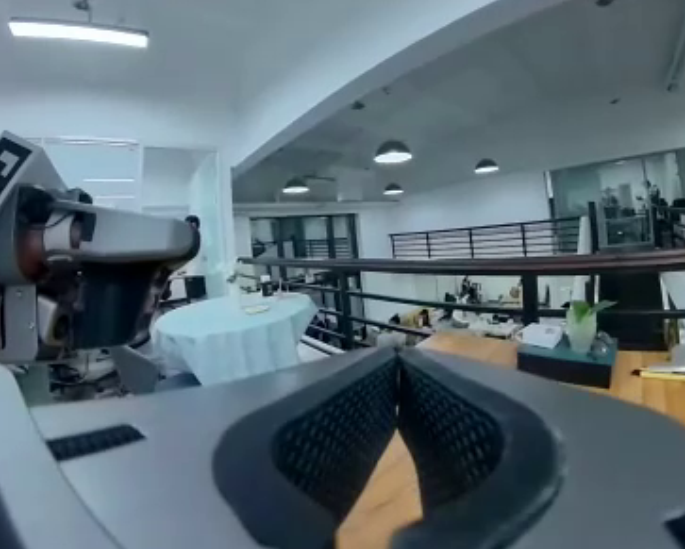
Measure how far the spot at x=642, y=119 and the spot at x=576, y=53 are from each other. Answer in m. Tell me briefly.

Looks like 2.02 m.

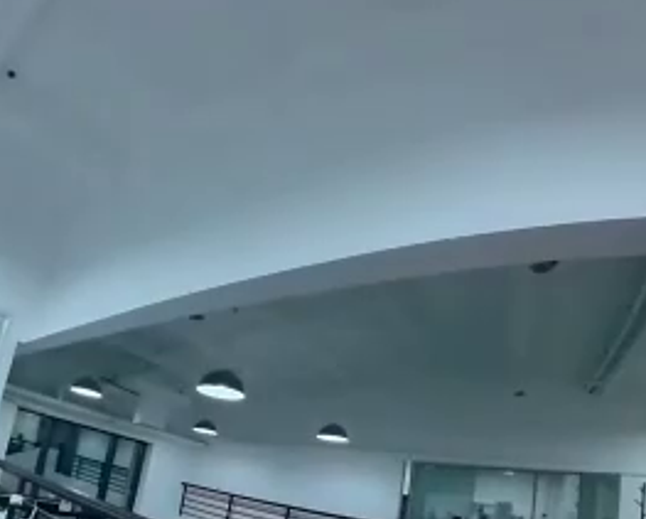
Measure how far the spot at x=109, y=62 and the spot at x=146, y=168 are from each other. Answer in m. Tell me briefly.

Looks like 0.91 m.

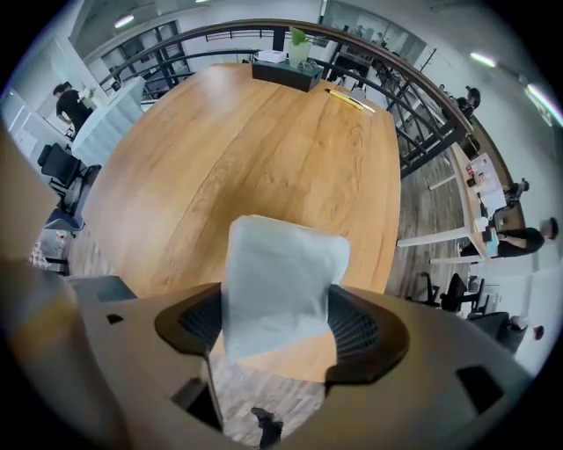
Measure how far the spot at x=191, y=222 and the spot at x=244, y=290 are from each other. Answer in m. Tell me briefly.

Looks like 0.24 m.

